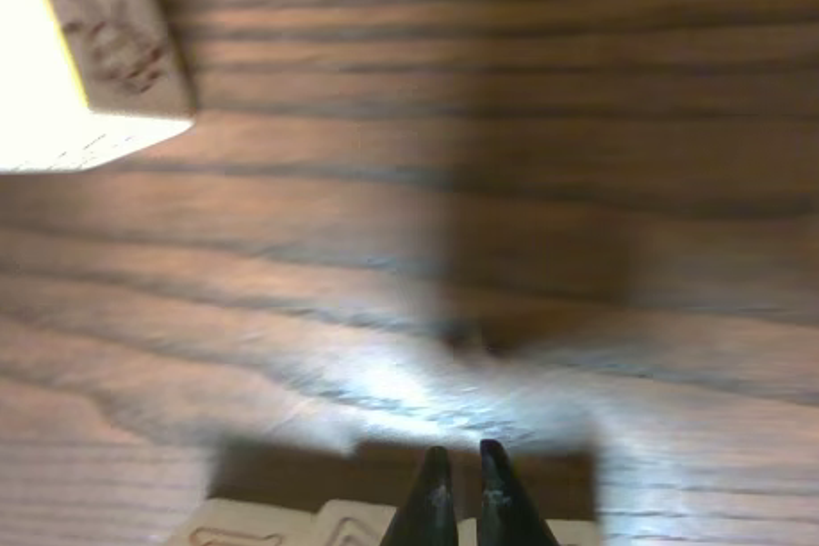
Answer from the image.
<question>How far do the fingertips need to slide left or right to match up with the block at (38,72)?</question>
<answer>left 6.2 centimeters</answer>
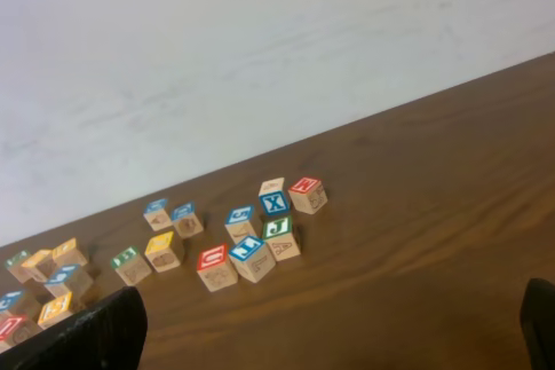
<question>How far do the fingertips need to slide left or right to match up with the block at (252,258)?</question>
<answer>left 7.2 centimeters</answer>
